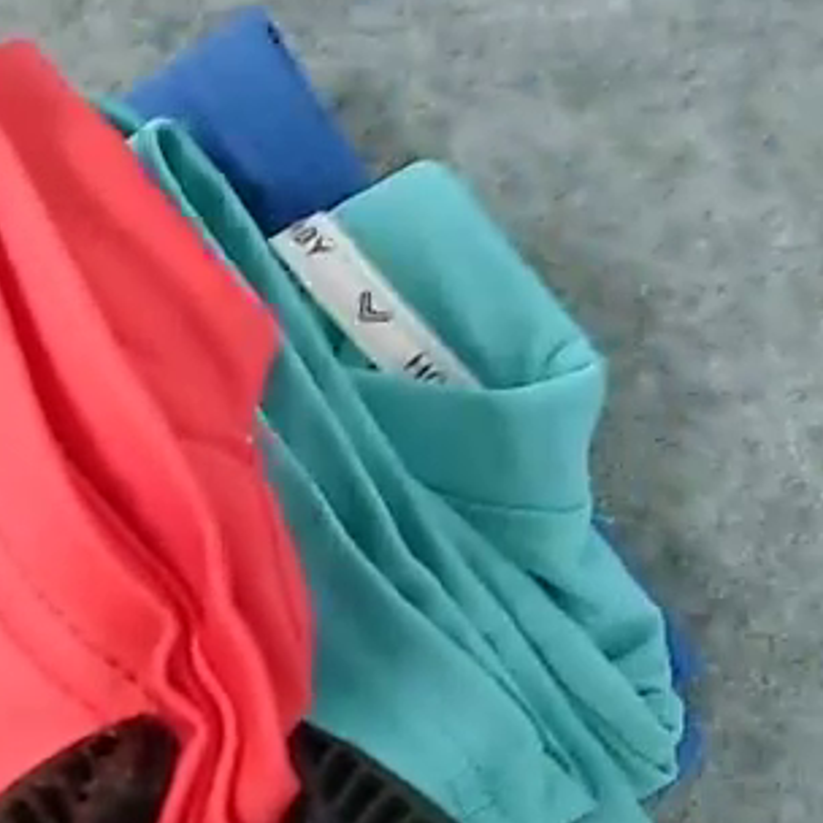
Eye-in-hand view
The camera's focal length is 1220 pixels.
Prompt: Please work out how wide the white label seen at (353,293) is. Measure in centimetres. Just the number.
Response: 1.1

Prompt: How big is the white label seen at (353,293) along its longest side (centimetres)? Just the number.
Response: 3.4

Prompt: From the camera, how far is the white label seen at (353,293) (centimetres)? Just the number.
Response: 19.7

